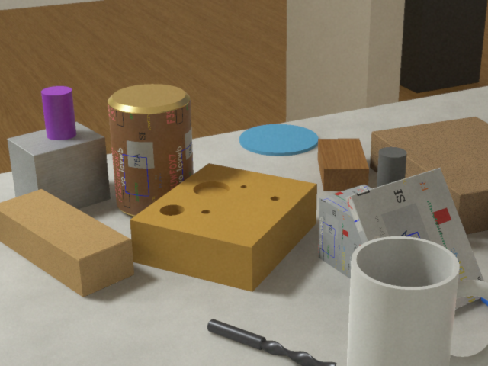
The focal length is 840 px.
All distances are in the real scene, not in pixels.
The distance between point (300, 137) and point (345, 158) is 12.0 cm.
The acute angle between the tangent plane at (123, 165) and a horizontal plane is 90 deg.
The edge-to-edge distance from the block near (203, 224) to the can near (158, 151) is 0.6 cm.
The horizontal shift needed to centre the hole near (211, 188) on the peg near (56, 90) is 16.0 cm.
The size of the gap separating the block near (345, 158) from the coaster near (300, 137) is 2.4 cm.
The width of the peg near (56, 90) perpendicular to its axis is 2.7 cm.
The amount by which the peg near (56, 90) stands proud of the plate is 4.4 cm.
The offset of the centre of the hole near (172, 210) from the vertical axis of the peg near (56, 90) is 16.0 cm.
